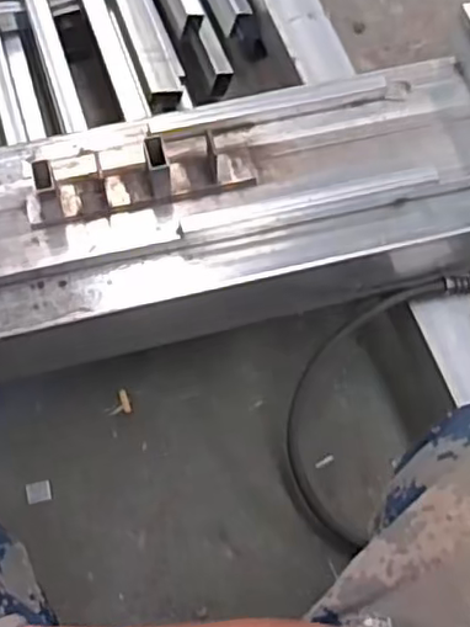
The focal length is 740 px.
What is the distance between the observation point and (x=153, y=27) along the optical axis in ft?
3.525

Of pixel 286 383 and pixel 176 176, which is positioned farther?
pixel 286 383

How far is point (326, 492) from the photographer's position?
962 mm

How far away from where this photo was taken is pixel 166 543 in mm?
932

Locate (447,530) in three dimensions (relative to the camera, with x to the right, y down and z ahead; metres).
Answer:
(0.159, 0.163, 0.568)

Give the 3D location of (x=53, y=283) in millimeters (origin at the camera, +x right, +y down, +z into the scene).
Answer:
(-190, -30, 766)

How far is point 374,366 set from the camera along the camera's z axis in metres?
1.058

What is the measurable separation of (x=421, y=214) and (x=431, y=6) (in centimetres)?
63.6

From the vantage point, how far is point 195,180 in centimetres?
79.9

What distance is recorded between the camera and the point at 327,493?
96.2 cm

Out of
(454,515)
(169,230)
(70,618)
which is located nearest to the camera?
(454,515)

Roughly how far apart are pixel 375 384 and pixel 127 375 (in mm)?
337

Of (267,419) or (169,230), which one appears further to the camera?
(267,419)

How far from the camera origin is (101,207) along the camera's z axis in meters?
0.780

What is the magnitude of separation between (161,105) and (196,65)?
0.470ft

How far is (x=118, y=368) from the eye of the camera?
101.3cm

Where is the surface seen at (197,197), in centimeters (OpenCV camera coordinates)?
(-4.1, -12.2, 79.4)

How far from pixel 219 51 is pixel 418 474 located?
30.54 inches

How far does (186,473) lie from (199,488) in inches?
1.04

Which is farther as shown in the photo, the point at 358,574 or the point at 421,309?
the point at 421,309

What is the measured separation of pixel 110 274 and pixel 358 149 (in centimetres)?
30.6

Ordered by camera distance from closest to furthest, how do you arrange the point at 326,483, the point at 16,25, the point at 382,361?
the point at 326,483 → the point at 382,361 → the point at 16,25

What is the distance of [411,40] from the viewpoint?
4.197ft
